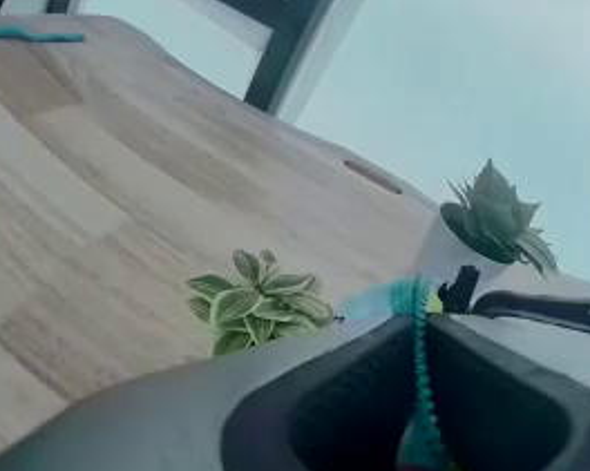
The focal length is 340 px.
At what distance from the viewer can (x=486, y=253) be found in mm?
306

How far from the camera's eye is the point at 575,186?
2.490 ft

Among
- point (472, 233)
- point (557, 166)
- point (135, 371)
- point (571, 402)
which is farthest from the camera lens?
point (557, 166)

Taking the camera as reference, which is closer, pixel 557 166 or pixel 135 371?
pixel 135 371

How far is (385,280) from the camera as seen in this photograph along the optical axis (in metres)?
0.39

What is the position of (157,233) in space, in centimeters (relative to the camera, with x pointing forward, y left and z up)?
(32.2, 12.6, -0.1)

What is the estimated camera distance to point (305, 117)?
0.96 m

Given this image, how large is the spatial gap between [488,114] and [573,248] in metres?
0.56

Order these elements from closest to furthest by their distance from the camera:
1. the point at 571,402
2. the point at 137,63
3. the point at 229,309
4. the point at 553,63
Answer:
the point at 571,402
the point at 229,309
the point at 137,63
the point at 553,63

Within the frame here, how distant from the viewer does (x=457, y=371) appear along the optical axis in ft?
0.28

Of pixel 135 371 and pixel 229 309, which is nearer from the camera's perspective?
pixel 229 309

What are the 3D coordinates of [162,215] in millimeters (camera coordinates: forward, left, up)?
(340, 129, 16)

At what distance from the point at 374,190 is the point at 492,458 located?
49.7 cm

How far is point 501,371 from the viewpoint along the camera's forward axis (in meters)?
0.07

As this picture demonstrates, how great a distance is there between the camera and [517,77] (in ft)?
2.23

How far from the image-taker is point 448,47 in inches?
28.14

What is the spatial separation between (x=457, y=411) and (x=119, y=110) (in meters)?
0.49

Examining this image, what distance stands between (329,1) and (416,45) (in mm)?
260

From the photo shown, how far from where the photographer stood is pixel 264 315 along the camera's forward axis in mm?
206

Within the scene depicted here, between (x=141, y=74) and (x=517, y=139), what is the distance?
35.55 inches

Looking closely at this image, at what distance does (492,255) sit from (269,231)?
0.24m

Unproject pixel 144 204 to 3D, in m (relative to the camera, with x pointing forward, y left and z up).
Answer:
(0.340, 0.148, 0.026)

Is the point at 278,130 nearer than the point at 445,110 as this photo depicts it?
Yes
